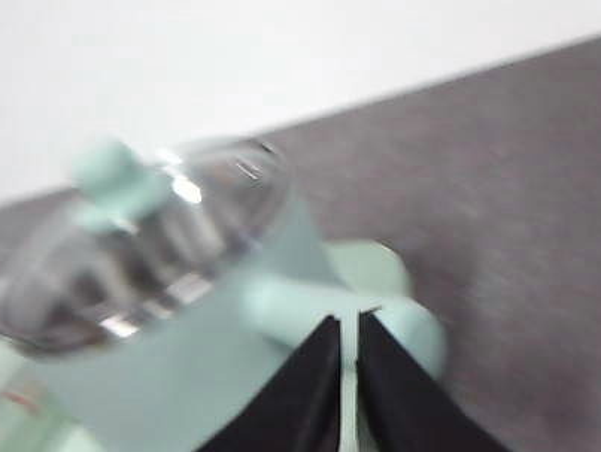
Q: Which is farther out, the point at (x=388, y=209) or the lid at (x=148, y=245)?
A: the point at (x=388, y=209)
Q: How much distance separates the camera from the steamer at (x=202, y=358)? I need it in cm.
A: 28.8 centimetres
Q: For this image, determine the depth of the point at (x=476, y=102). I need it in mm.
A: 650 millimetres
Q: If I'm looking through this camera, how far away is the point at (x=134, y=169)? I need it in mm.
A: 334 millimetres
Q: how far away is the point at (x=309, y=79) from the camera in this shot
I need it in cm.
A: 77.8 centimetres
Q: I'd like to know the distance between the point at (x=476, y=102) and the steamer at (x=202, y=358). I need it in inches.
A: 18.0 inches
